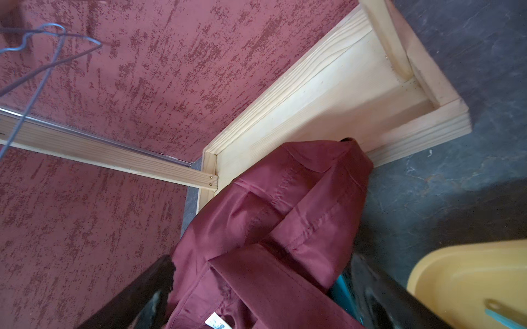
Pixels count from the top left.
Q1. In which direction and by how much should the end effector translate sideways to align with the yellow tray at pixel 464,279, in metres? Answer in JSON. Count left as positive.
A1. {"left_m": -0.193}

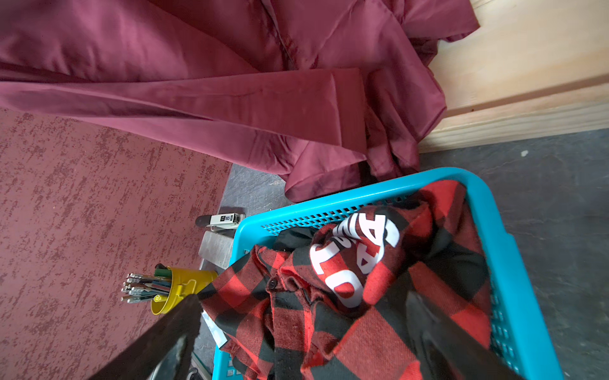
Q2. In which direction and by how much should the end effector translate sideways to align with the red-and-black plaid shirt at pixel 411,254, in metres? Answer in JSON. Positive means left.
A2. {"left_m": -0.095}

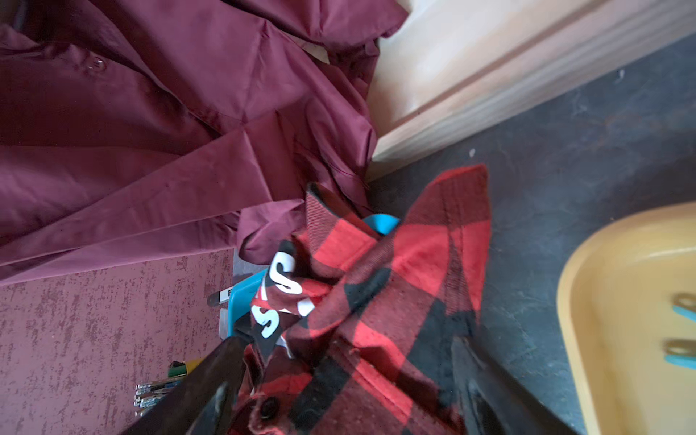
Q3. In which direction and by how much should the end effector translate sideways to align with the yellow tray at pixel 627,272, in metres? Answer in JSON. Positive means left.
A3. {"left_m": -0.181}

